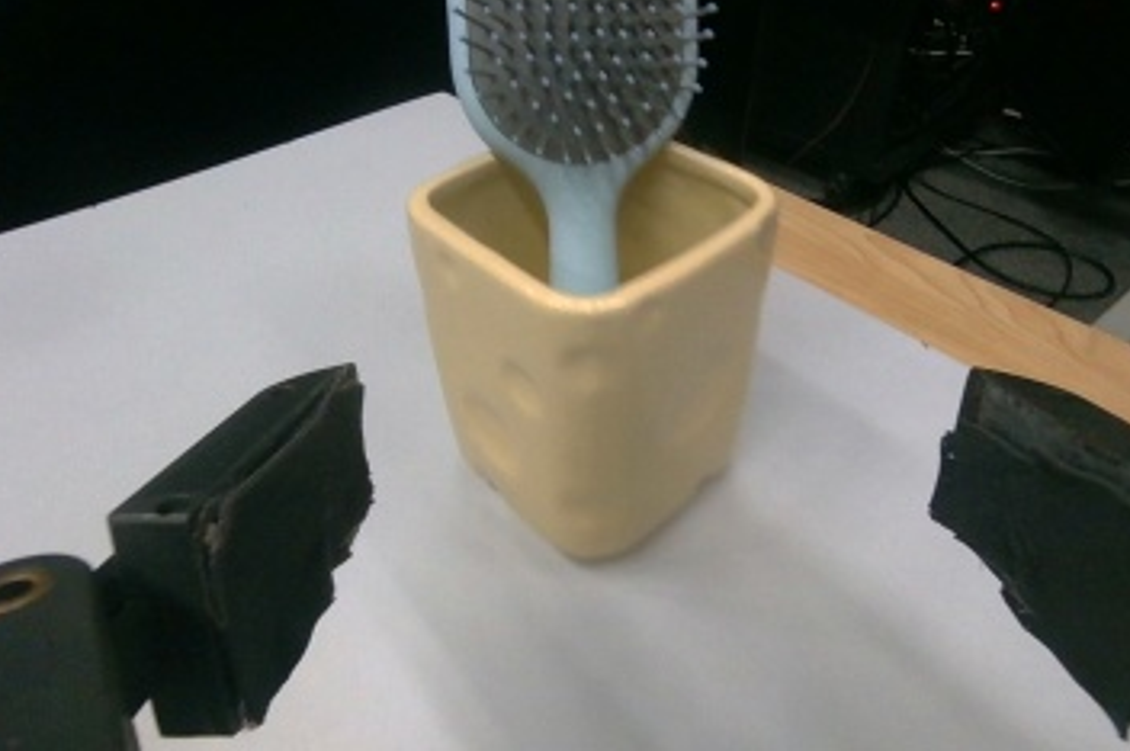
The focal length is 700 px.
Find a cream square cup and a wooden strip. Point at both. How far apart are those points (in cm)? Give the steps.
Cream square cup: pixel (595, 383), depth ≈ 17.2 cm
Wooden strip: pixel (955, 309), depth ≈ 35.9 cm
Difference across the image ≈ 19.2 cm
Depth difference = 35.9 − 17.2 = 18.7 cm
Distance = √(difference across the image² + depth difference²) = √(19.2² + 18.7²) = 26.8 cm
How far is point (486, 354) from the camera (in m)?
0.19
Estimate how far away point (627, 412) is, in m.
0.18
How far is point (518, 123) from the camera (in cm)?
19.5
